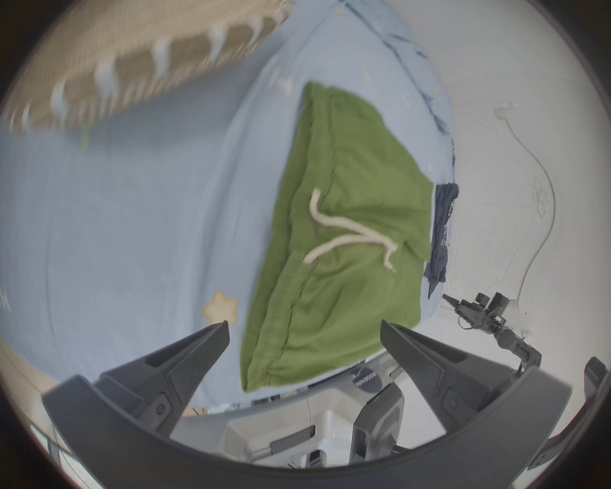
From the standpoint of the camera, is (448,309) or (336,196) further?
(448,309)

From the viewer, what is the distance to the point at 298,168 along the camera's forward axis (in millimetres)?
145

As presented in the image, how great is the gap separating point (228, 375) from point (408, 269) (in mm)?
385

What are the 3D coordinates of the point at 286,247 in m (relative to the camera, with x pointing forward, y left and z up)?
(0.145, 0.017, -0.002)

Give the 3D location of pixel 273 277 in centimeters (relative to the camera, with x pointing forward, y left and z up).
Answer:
(14.6, 2.9, -2.9)

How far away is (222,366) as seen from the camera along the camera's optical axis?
0.438ft

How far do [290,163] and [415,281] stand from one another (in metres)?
0.420

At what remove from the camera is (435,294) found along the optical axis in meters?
0.642

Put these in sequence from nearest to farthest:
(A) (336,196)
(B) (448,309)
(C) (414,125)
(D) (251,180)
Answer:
1. (D) (251,180)
2. (A) (336,196)
3. (C) (414,125)
4. (B) (448,309)

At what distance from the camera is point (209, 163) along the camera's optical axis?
0.112 meters

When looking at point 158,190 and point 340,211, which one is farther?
point 340,211

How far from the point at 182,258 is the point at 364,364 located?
0.425 meters

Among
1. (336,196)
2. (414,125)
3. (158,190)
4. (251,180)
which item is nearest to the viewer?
(158,190)

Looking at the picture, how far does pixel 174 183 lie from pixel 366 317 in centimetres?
28.1

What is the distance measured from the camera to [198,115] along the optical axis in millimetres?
98

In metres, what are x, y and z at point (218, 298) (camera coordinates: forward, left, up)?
(0.132, 0.077, -0.047)

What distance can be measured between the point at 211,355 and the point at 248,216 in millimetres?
110

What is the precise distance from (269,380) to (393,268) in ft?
0.871

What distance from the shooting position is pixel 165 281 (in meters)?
0.102

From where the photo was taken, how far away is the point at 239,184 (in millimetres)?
131

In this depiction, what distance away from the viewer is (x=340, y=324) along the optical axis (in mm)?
190

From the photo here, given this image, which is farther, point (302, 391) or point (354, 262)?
point (302, 391)

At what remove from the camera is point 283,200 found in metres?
0.147
